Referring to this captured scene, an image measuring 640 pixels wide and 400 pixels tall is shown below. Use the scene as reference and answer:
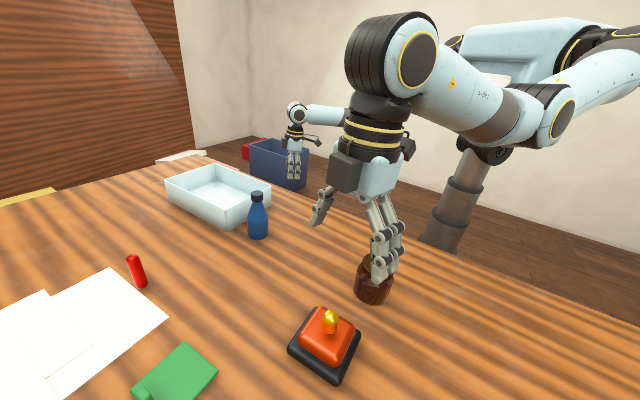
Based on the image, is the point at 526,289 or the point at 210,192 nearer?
the point at 526,289

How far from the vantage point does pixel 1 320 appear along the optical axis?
42.5cm

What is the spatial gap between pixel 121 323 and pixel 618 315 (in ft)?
8.505

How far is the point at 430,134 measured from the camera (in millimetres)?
2661

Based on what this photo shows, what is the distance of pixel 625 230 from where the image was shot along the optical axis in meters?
2.180

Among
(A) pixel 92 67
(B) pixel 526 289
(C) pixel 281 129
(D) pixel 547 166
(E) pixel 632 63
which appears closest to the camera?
(E) pixel 632 63

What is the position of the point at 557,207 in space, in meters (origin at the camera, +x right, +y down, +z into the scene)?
(2.322, 0.073, 2.358)

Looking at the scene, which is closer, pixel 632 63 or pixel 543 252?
pixel 632 63

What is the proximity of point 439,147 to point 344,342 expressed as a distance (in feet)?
8.918

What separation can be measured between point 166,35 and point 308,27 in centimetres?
151.9

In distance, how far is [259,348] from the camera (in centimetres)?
43.8

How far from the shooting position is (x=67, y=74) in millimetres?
1883

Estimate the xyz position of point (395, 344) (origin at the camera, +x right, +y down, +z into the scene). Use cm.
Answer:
(14.8, 28.3, 47.3)

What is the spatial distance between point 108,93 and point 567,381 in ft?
10.340

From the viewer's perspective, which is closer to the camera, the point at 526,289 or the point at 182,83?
the point at 526,289

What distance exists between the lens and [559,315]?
22.74 inches

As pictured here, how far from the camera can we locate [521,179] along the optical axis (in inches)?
95.01

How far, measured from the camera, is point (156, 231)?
2.210 ft

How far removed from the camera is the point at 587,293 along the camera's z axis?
1.691 metres

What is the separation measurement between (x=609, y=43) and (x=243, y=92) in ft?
12.250

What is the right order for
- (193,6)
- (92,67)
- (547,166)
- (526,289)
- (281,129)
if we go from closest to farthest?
(526,289) < (92,67) < (547,166) < (193,6) < (281,129)

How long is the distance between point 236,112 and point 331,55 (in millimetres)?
1589

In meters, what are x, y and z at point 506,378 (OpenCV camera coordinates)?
(0.341, 0.326, 0.441)
